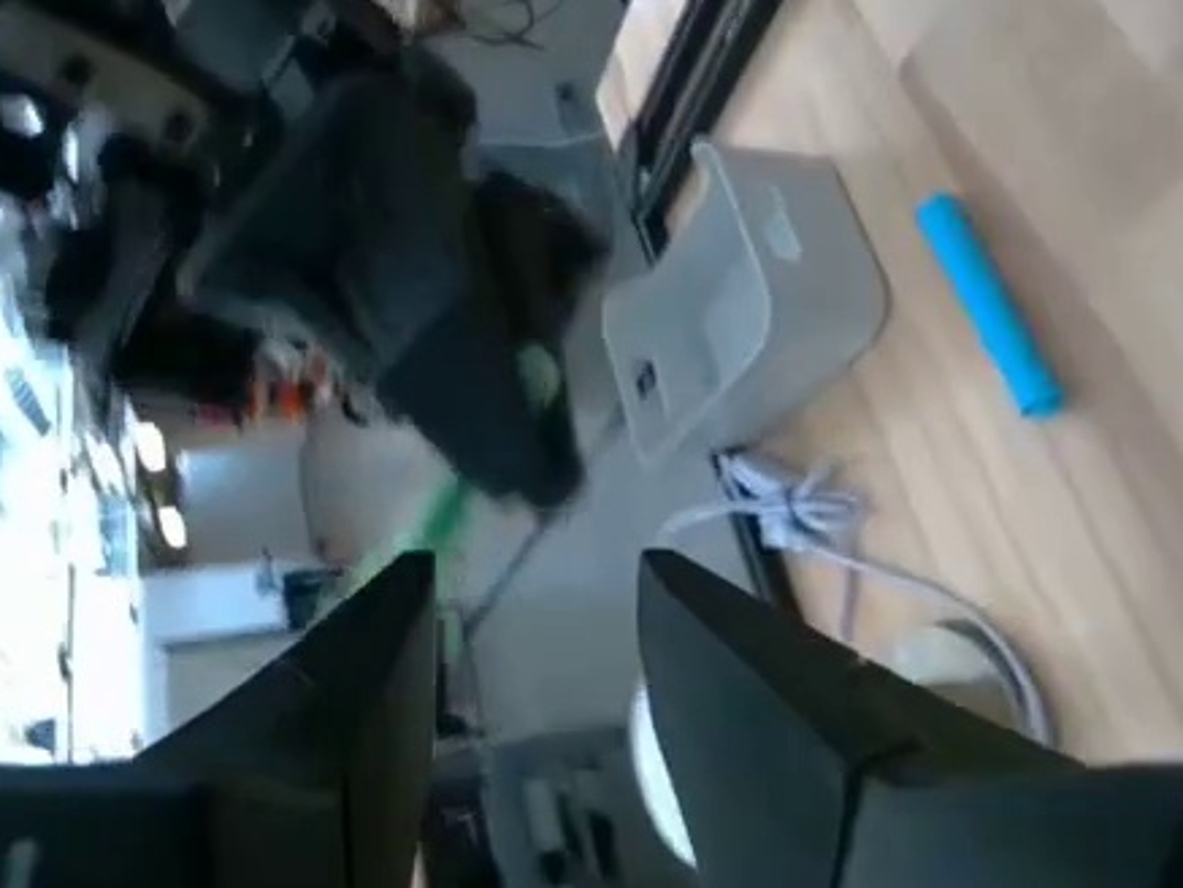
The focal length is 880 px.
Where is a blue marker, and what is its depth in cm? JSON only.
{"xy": [940, 217], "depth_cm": 41.9}
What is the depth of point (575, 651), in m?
3.495
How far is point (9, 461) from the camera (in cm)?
380.1
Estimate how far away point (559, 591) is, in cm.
366.0
